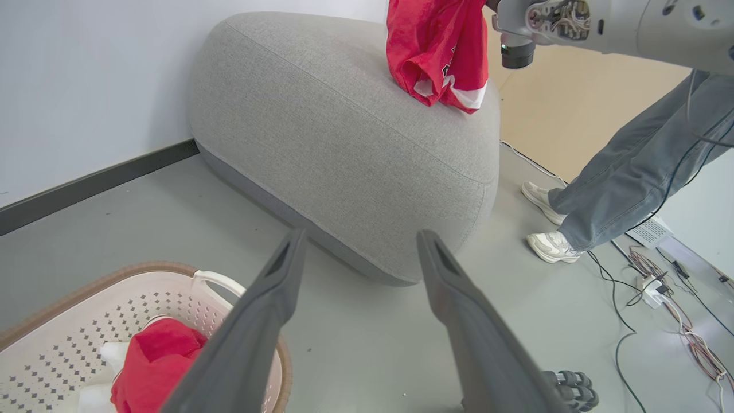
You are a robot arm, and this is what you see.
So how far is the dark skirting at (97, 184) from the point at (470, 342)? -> 63.2 centimeters.
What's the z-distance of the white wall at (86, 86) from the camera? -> 37.3 centimeters.
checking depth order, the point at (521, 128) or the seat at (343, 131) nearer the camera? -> The seat at (343, 131).
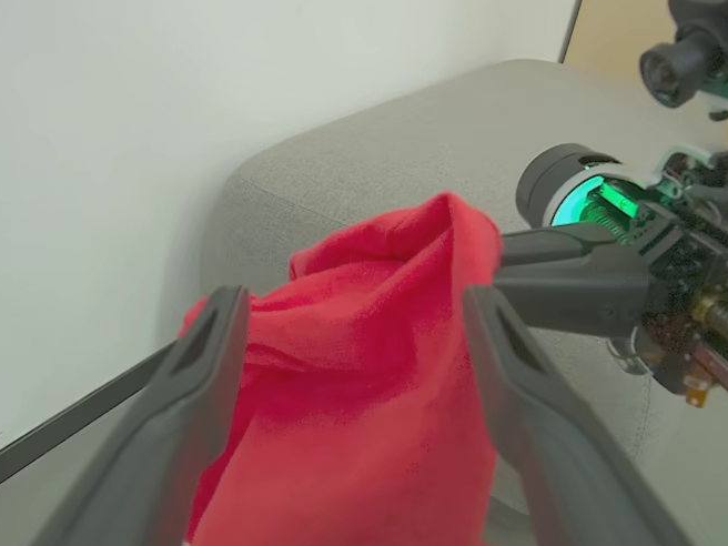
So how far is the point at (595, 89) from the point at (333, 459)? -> 100.6 centimeters.
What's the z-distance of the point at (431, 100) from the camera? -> 83.9 centimeters.
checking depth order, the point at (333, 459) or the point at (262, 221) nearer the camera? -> The point at (333, 459).
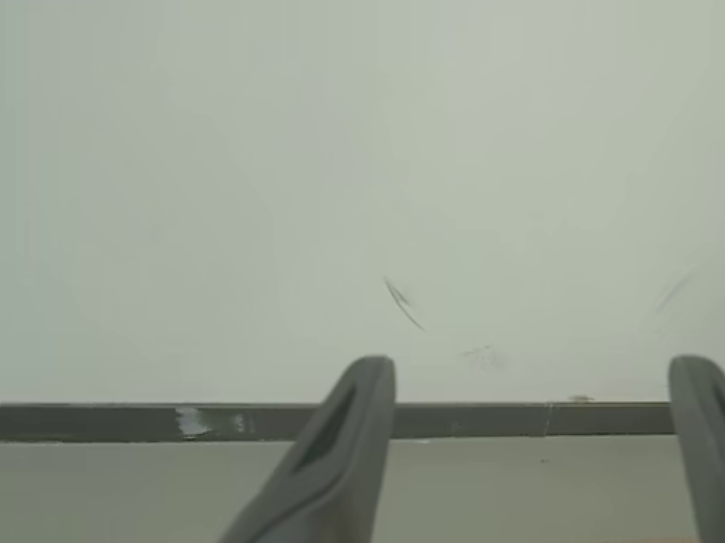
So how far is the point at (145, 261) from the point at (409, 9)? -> 29.3 centimeters.
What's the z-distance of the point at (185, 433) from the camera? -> 69.8 centimeters.
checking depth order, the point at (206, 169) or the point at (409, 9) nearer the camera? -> The point at (409, 9).
